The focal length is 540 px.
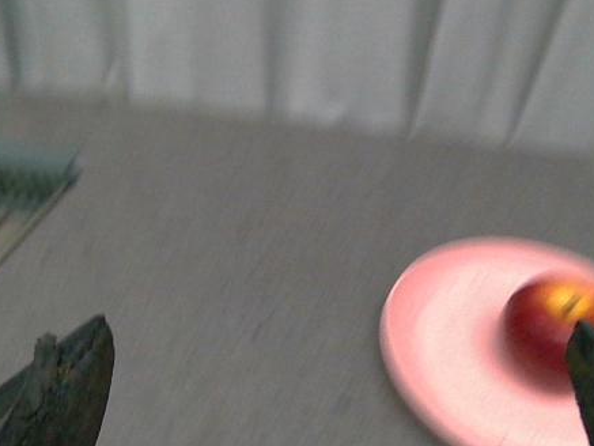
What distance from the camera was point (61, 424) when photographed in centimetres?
7.9

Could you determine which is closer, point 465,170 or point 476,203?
point 476,203

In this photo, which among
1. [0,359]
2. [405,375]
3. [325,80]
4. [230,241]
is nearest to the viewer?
[405,375]

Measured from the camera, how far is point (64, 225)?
560 millimetres

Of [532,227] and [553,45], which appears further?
[553,45]

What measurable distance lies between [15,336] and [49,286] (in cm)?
6.0

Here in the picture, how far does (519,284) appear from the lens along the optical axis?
48.6cm

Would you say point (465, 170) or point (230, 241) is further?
point (465, 170)

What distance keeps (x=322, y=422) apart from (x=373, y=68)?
1.535 feet

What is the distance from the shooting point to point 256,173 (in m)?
0.64

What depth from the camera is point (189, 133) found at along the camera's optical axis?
711mm

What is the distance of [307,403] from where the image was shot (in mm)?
395

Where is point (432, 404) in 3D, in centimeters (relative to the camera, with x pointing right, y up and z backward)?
(9.7, -12.9, -38.3)

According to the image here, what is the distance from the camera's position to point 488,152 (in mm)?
692

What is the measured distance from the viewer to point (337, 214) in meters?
0.58

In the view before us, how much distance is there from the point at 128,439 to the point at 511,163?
53.6 cm

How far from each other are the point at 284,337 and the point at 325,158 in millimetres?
289

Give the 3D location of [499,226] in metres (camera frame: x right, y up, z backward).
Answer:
(0.212, -0.004, -0.572)

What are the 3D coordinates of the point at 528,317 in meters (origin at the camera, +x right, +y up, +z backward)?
(0.162, -0.066, -0.380)

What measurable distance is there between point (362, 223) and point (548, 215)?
205 mm

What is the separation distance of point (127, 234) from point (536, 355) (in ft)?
1.27

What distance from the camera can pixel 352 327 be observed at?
1.491 feet

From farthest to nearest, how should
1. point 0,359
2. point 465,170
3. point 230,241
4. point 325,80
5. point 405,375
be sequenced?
point 325,80
point 465,170
point 230,241
point 0,359
point 405,375
